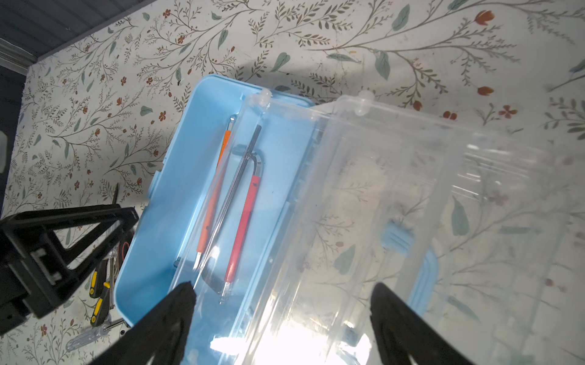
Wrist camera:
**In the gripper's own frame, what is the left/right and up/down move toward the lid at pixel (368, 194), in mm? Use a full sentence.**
The in-plane displacement from the gripper axis to the lid at pixel (368, 194) amounts to 96 millimeters right and 26 millimeters down.

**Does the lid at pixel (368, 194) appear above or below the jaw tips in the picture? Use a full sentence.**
The lid at pixel (368, 194) appears above the jaw tips in the picture.

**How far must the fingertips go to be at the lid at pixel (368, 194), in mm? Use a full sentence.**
Distance from the claw tips to the lid at pixel (368, 194) is estimated at 161 millimeters.

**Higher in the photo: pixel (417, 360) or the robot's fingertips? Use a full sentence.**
In the photo, the robot's fingertips appear higher than pixel (417, 360).

